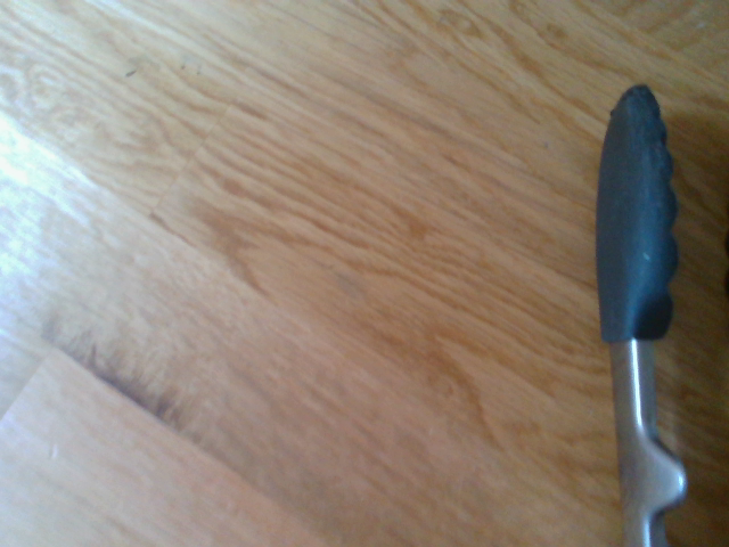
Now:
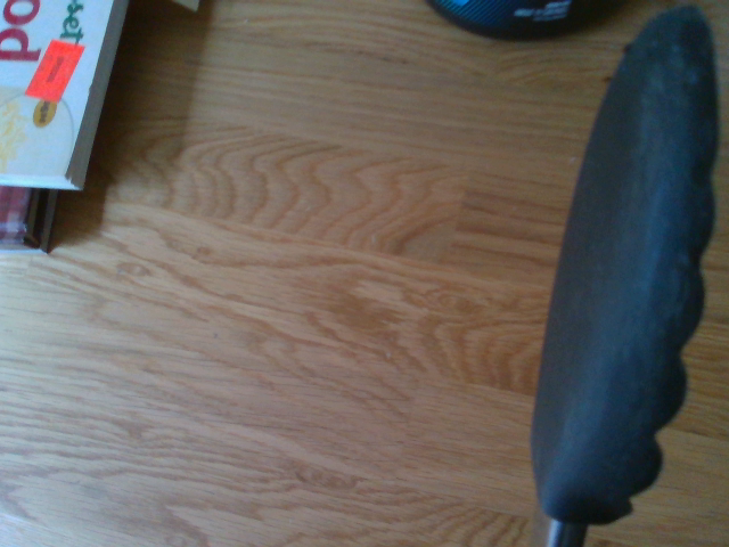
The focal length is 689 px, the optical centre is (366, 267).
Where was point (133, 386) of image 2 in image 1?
[427, 173]
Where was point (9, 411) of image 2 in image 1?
[261, 149]
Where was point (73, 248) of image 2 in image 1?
out of view
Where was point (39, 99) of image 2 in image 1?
out of view
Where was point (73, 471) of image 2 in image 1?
[328, 250]
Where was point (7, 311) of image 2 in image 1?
[284, 18]
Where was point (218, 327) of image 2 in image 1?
[551, 136]
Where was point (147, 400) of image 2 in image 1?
[441, 196]
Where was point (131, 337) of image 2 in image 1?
[438, 110]
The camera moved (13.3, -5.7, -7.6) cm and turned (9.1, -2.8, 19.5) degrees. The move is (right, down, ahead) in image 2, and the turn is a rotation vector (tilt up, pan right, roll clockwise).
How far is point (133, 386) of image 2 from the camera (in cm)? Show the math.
Match in image 1: (427, 173)
Lens distortion: small
Corrected for the turn = (427, 173) rotated by (-9.1, 2.8, -19.5) degrees = (443, 260)
Parallax in x = 443 − 133 = 310 px
Pixels from centre = 443 − 366 = 77 px
Depth = (focal length × move right − pixels from centre × move ahead) ÷ parallax = (689 × 13.3 − 77 × (-7.6)) ÷ 310 = (9163.7 − (-585.2)) ÷ 310 = 9748.9 ÷ 310 = 31.4 cm
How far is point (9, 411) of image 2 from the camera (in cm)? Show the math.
Match in image 1: (261, 149)
Lens distortion: small
Corrected for the turn = (261, 149) rotated by (-9.1, 2.8, -19.5) degrees = (281, 293)
Parallax in x = 281 − 9 = 272 px
Pixels from centre = 281 − 366 = -85 px
Depth = (focal length × move right − pixels from centre × move ahead) ÷ parallax = (689 × 13.3 − (-85) × (-7.6)) ÷ 272 = (9163.7 − 646) ÷ 272 = 8517.7 ÷ 272 = 31.3 cm
